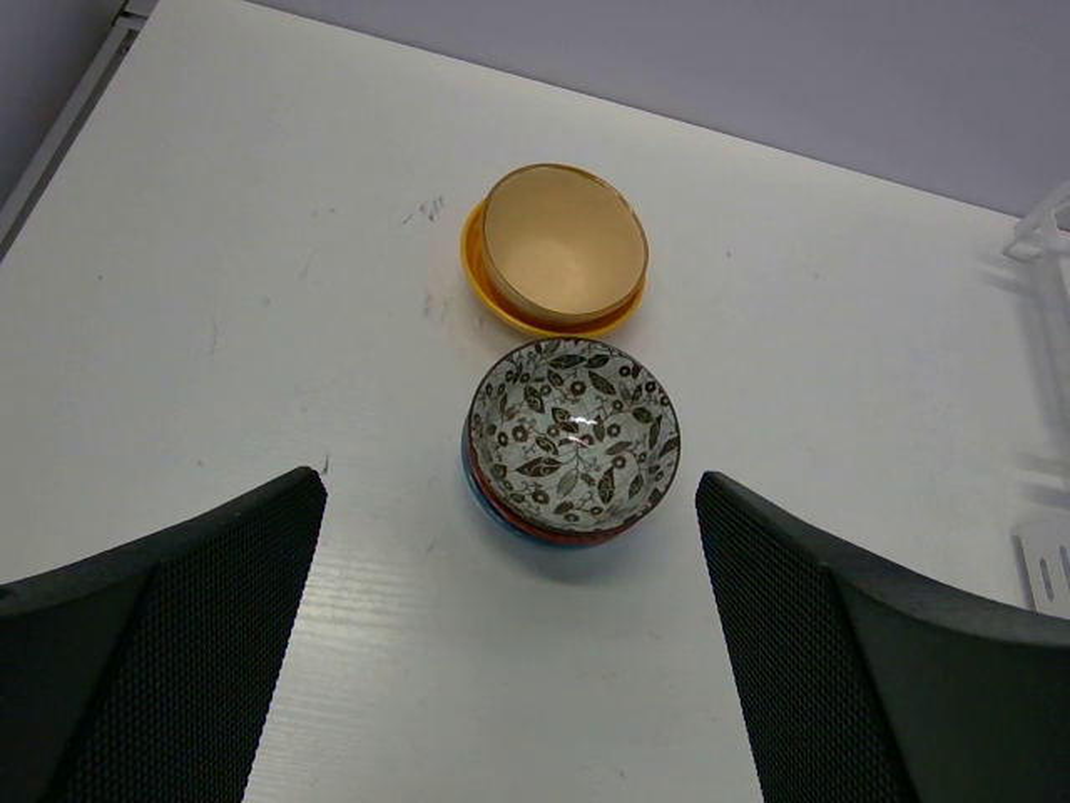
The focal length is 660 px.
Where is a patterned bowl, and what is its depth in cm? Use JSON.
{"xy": [574, 427], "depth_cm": 40.4}
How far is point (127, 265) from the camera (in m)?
0.417
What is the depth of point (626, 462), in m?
0.388
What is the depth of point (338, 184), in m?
0.478
